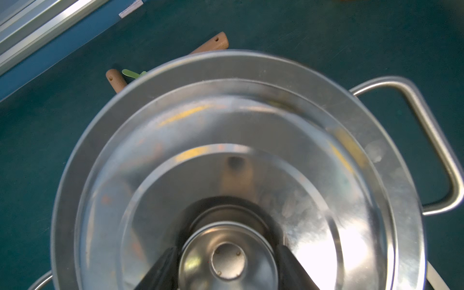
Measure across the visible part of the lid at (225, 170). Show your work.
Actual size ~ 24.3 cm
Opposite edges: (65, 170), (407, 170)
Apparent size = 407 - 65 = 342 px
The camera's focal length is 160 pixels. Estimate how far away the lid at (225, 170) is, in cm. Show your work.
Distance = focal length * actual size / apparent size = 160 * 24.3 / 342 = 11.4 cm
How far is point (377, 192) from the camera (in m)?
0.111
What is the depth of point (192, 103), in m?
0.108
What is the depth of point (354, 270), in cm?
10.6
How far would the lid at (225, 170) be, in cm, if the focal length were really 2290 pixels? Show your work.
Distance = focal length * actual size / apparent size = 2290 * 24.3 / 342 = 162.7 cm
